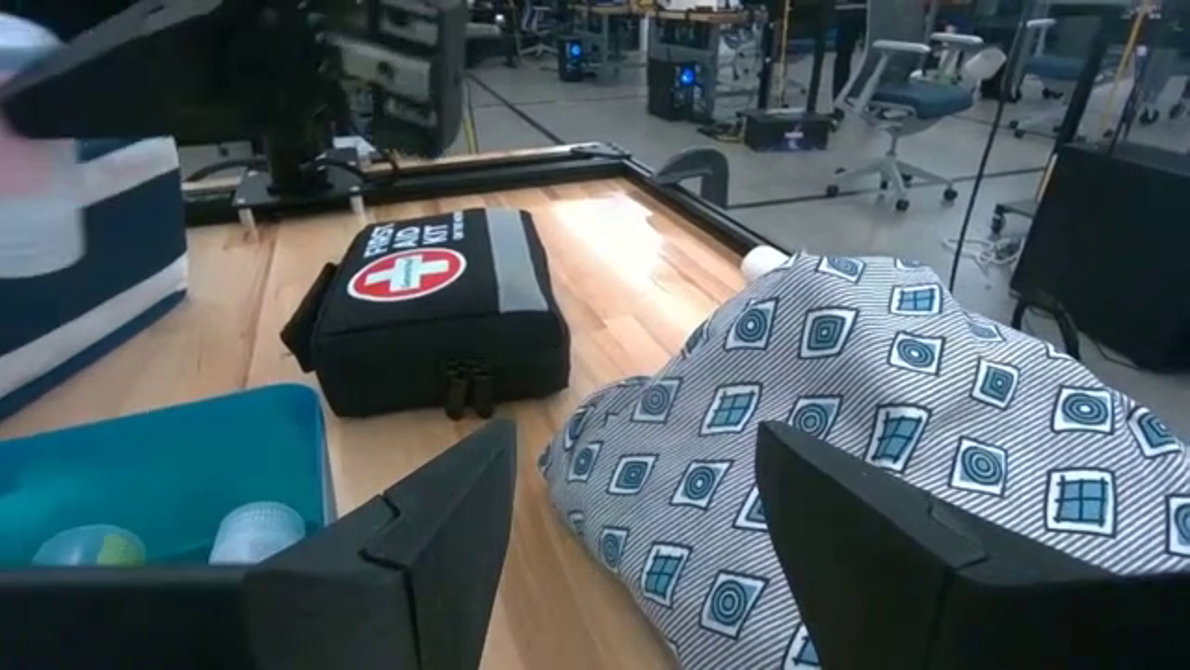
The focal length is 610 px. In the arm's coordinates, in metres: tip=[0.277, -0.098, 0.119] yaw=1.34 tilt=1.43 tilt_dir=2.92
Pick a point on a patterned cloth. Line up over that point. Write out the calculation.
Patterned cloth: at (845, 352)
Where the gripper would land: below the picture
Error right in the picture ≈ 0.071 m
Error up in the picture ≈ 0.079 m
Picture right, in the arm's axes = (cos(yaw), sin(yaw)) = (cos(1.34), sin(1.34)) = (0.229, 0.973)
Picture up, in the arm's axes = (-sin(yaw), cos(yaw)) = (-0.973, 0.229)
Move = error right × picture right + error up × picture up = 0.071 × (0.229, 0.973) + 0.079 × (-0.973, 0.229) = (-0.061, 0.087) m
Goal = tip + move = (0.277, -0.098) + (-0.061, 0.087) = (0.216, -0.011) m
Length of the move = √((-0.061)² + 0.087²) = 0.106 m
Already lined up (within 0.02 m)? 0.106 ≥ 0.02, so no
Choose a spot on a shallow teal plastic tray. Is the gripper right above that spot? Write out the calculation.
Shallow teal plastic tray: at (145, 473)
Where the gripper would land: below the picture
Error right in the picture ≈ -0.188 m
Error up in the picture ≈ 0.096 m
Picture right, in the arm's axes = (cos(yaw), sin(yaw)) = (cos(1.34), sin(1.34)) = (0.229, 0.973)
Picture up, in the arm's axes = (-sin(yaw), cos(yaw)) = (-0.973, 0.229)
Move = error right × picture right + error up × picture up = -0.188 × (0.229, 0.973) + 0.096 × (-0.973, 0.229) = (-0.136, -0.161) m
Goal = tip + move = (0.277, -0.098) + (-0.136, -0.161) = (0.141, -0.259) m
Length of the move = √((-0.136)² + (-0.161)²) = 0.211 m
Lined up (within 0.02 m)? 0.211 ≥ 0.02, so no
